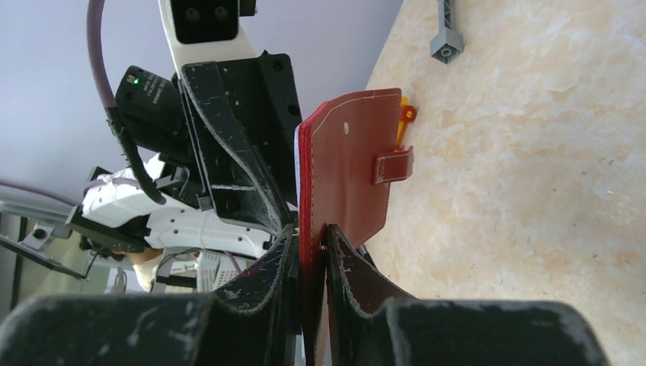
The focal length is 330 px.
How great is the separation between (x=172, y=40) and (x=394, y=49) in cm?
52.9

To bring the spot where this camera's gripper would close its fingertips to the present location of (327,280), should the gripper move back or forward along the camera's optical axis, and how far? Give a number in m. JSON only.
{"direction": "back", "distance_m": 0.035}

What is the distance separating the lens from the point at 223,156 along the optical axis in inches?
8.48

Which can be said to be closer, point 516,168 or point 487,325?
point 487,325

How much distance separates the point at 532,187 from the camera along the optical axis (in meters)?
0.307

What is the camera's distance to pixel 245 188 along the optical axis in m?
0.194

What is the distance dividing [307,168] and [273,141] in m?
0.123

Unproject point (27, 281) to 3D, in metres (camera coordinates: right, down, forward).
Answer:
(-3.165, 1.032, 3.487)

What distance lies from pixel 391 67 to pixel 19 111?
2.472ft

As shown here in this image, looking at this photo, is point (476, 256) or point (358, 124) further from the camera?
point (476, 256)

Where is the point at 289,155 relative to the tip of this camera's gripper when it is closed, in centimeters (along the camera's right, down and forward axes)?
(-1.8, -3.9, 6.5)

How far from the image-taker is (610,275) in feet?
0.765

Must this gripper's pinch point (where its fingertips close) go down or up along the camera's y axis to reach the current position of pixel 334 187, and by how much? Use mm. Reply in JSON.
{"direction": "up", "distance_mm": 20}

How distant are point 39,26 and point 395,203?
2.368 feet

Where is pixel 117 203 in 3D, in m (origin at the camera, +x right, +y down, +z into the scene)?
(-0.266, 0.024, 0.422)

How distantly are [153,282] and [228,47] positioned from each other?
784mm

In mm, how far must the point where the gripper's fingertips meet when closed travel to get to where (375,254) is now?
391

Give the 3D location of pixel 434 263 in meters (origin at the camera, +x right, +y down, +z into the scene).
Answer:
(0.135, 0.095, 0.398)

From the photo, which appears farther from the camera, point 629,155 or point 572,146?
point 572,146

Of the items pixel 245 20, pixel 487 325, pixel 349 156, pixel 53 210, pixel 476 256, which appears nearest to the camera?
pixel 487 325

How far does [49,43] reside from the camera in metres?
0.620

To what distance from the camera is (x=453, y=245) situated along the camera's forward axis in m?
0.377

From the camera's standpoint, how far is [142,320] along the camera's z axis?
32 millimetres

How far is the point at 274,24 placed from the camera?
69.1 centimetres

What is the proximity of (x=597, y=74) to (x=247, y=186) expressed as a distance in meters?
0.306

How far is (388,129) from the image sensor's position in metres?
0.185

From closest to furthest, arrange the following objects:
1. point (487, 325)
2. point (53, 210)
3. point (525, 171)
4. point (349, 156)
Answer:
point (487, 325), point (349, 156), point (525, 171), point (53, 210)
